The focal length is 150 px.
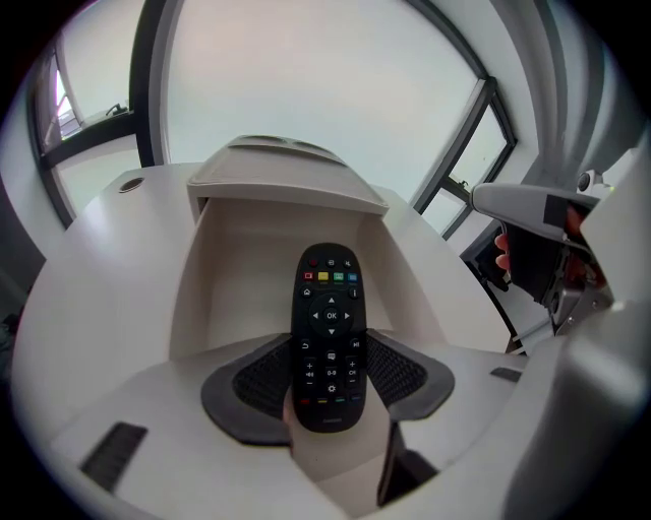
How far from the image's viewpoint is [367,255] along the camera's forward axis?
0.645ft

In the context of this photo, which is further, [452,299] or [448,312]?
[452,299]

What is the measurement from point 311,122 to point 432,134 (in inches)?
30.26

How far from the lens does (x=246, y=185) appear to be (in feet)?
0.335

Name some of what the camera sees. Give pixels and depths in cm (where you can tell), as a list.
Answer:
- black remote control (329,332): 9.0 cm
- beige container (250,269)

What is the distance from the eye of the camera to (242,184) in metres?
0.101

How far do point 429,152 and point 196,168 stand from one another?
4.053 ft

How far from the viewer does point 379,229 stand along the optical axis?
0.173 m

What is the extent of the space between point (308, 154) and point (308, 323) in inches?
9.35

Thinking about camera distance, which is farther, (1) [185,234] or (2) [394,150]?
(2) [394,150]

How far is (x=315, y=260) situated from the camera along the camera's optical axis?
0.102 m

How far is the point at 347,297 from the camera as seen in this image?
97 millimetres

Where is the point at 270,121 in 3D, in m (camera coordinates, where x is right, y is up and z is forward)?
(-0.239, 0.583, 0.499)

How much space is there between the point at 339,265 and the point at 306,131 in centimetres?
75.9

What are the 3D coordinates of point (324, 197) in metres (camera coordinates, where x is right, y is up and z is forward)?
(-0.001, 0.053, 0.128)

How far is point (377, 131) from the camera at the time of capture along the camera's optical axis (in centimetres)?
64.0

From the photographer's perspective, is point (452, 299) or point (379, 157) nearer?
point (452, 299)

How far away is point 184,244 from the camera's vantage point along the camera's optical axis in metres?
0.147
